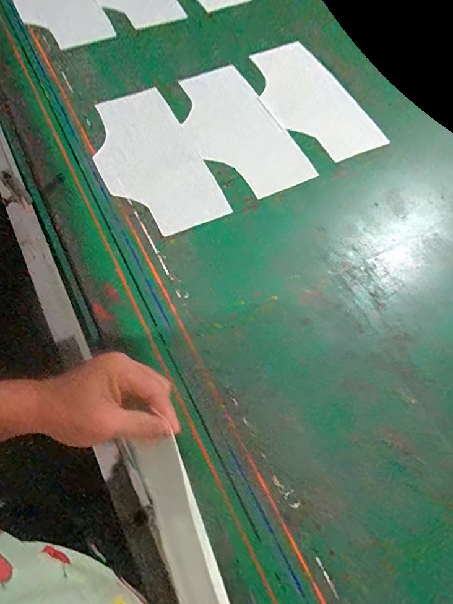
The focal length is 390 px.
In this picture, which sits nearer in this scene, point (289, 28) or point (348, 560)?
point (348, 560)

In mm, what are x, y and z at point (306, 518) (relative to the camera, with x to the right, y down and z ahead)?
(94, 254, 453)

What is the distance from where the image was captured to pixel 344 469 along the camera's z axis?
0.484 metres

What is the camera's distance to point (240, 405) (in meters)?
0.497

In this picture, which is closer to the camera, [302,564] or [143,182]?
[302,564]

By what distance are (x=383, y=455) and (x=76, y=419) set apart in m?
0.377

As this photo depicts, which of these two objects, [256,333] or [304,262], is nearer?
[256,333]

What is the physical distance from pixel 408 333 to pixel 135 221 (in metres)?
0.452

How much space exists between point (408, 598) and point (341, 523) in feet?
0.320

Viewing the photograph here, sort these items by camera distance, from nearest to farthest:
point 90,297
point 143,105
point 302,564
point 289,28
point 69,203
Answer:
1. point 302,564
2. point 90,297
3. point 69,203
4. point 143,105
5. point 289,28

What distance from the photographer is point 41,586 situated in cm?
30.1

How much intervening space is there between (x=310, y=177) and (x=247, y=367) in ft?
1.202

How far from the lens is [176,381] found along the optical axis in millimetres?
518

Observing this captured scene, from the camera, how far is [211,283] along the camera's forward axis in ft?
1.898

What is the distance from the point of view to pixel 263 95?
77.3cm

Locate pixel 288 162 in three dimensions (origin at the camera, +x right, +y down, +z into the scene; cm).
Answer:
(11.0, -25.0, 69.3)

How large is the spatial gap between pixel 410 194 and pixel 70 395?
25.01 inches

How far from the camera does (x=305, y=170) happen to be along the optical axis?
685 millimetres

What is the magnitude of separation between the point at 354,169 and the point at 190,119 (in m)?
0.320

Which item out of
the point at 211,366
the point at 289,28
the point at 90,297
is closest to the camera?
the point at 211,366

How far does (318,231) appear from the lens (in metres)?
0.625

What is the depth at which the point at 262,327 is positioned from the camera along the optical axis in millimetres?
548

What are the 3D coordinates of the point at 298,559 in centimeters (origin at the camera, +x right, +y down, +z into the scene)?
(8.1, 29.0, 43.4)
